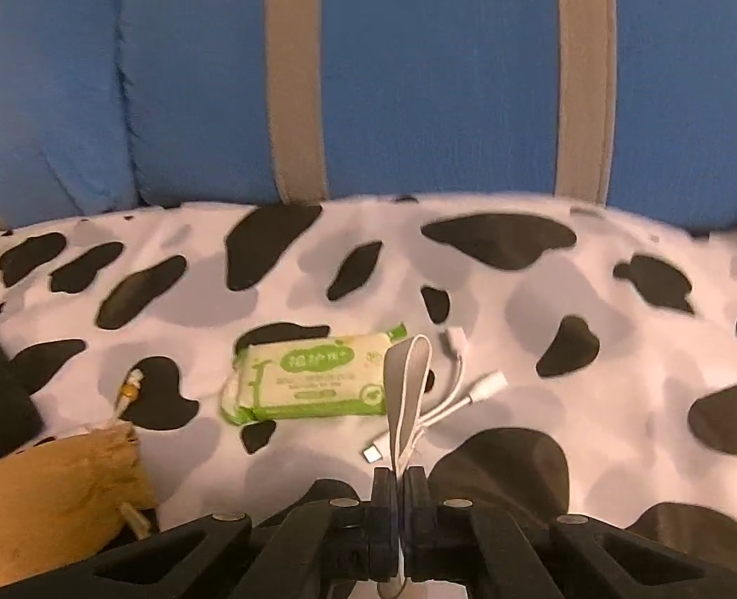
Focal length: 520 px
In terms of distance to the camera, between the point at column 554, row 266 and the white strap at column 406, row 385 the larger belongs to the point at column 554, row 266.
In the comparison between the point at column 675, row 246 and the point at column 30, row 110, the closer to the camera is the point at column 675, row 246.
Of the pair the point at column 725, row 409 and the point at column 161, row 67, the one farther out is the point at column 161, row 67.
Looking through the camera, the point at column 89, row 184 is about 46.3 centimetres away.
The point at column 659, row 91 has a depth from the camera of 32.4 centimetres.
